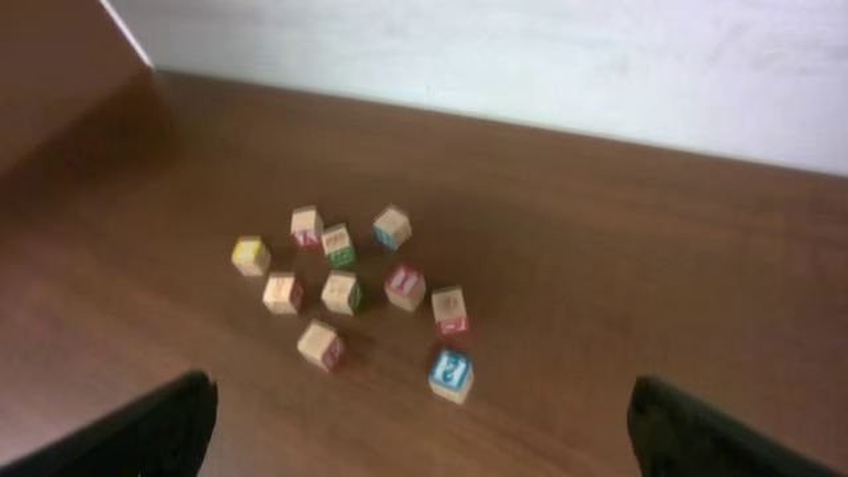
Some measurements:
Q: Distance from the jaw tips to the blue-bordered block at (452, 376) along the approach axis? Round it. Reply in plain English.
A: The blue-bordered block at (452, 376): 0.22 m.
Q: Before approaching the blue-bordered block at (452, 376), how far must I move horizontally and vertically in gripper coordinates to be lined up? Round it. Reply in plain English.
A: Shift 0.03 m right and 0.19 m down.
